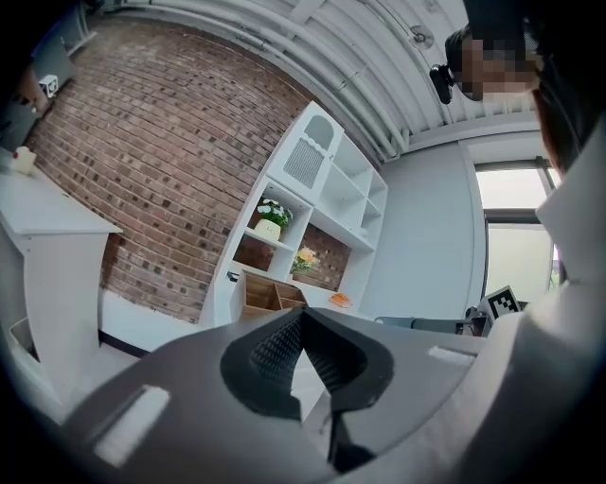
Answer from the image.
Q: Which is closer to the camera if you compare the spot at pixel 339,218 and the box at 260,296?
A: The box at 260,296
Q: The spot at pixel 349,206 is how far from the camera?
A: About 1.099 meters
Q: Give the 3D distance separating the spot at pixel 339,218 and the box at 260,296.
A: About 0.914 meters
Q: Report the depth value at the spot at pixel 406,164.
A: About 1.510 meters
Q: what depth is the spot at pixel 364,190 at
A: About 1.048 meters
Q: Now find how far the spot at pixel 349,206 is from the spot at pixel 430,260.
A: About 0.874 meters
